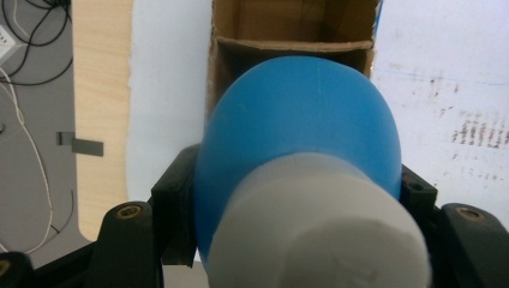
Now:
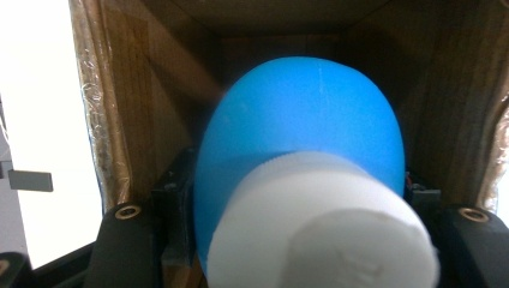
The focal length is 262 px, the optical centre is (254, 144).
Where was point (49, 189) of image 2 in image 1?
[101, 154]
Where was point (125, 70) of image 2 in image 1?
[216, 82]
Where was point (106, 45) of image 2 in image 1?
[214, 73]
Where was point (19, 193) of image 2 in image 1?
[77, 156]
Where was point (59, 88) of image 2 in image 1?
[118, 80]
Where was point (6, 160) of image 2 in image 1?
[71, 130]
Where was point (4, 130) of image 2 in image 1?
[73, 108]
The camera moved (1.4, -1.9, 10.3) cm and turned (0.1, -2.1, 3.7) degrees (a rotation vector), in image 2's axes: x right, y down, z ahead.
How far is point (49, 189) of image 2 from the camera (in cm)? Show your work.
Match in image 1: (101, 154)
Lens distortion: small
Corrected for the turn = (101, 154) rotated by (-0.1, 2.1, -3.7) degrees = (115, 164)
Shift in x = 115 - 49 = 66 px
Pixels from centre = 115 - 254 = -139 px
Depth = (focal length * move right - pixels from centre * move ahead) / shift = (262 * 1.4 - (-139) * 10.3) / 66 = (366.8 - (-1431.7)) / 66 = 1798.5 / 66 = 27.2 cm
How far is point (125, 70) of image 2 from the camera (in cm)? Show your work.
Match in image 1: (216, 82)
Lens distortion: small
Corrected for the turn = (216, 82) rotated by (-0.1, 2.1, -3.7) degrees = (222, 85)
Shift in x = 222 - 125 = 97 px
Pixels from centre = 222 - 254 = -32 px
Depth = (focal length * move right - pixels from centre * move ahead) / shift = (262 * 1.4 - (-32) * 10.3) / 97 = (366.8 - (-329.6)) / 97 = 696.4 / 97 = 7.2 cm
